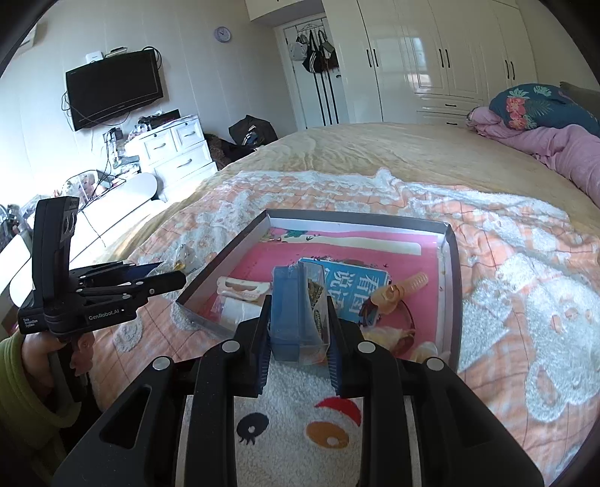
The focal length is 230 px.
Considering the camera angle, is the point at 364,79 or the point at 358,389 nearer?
the point at 358,389

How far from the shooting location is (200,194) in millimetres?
686

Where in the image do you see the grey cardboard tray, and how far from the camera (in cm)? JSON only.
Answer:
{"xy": [452, 270], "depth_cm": 22.4}

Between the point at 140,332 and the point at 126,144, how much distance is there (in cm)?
151.5

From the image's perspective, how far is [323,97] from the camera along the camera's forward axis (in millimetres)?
2828

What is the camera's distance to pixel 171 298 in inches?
12.03

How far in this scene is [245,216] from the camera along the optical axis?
0.48m

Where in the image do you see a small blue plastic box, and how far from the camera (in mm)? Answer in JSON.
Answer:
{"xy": [288, 311], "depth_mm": 98}

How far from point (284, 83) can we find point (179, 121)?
2208mm

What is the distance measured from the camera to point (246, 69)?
209.2 cm

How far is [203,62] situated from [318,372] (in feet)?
8.42

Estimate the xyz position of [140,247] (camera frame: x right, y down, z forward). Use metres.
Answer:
(-0.391, 0.001, 0.475)

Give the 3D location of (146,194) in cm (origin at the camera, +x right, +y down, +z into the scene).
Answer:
(-93.9, -32.1, 117.1)

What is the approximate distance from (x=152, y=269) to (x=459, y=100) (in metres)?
2.77

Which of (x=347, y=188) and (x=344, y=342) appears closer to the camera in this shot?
(x=344, y=342)

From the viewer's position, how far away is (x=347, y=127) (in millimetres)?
1310

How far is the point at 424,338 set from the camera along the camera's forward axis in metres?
0.19

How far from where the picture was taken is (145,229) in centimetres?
55.5
